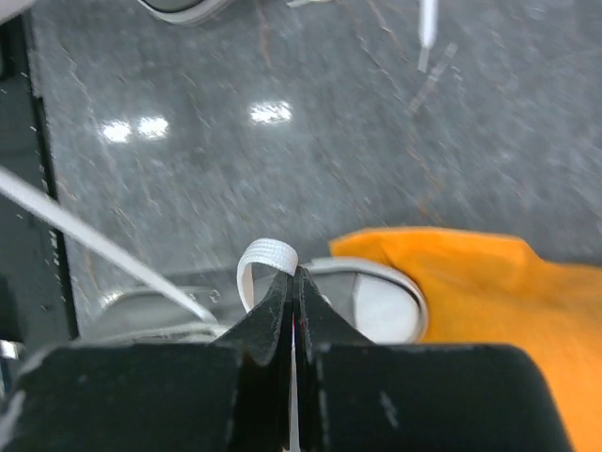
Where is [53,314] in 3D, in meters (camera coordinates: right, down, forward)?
(-0.208, 0.074, 0.308)

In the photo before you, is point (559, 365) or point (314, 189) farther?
point (314, 189)

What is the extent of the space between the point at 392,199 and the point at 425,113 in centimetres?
7.4

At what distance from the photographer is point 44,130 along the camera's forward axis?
0.298 m

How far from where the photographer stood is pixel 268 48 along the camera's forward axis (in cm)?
29.1

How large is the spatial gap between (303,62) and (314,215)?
0.401 feet

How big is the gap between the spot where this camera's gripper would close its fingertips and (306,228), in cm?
15.7

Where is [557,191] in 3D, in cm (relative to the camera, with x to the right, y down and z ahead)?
(21.6, -2.9, 30.5)

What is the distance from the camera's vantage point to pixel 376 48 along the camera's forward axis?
292 millimetres

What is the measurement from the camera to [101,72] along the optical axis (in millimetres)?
291

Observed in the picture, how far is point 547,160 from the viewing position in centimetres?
30.2

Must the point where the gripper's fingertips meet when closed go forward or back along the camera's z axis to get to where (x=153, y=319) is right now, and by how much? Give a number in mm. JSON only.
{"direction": "forward", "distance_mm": 106}

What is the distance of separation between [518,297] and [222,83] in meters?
0.268

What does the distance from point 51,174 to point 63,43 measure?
0.104m

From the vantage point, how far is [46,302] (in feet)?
1.005

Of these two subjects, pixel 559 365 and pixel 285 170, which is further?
pixel 285 170

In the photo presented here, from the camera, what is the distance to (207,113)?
0.968 ft

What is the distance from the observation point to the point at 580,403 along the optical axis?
0.202 metres

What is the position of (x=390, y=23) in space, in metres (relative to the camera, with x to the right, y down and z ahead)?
(0.073, -0.162, 0.291)

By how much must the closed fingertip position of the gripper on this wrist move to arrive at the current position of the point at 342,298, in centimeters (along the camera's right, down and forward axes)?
(3.3, 3.1, 11.3)

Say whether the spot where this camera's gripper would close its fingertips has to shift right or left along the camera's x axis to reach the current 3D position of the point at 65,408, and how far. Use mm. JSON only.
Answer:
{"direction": "left", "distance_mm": 18}

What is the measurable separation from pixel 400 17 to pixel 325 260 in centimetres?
20.2

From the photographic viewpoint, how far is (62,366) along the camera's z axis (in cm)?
3.3

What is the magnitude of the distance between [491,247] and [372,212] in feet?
0.303
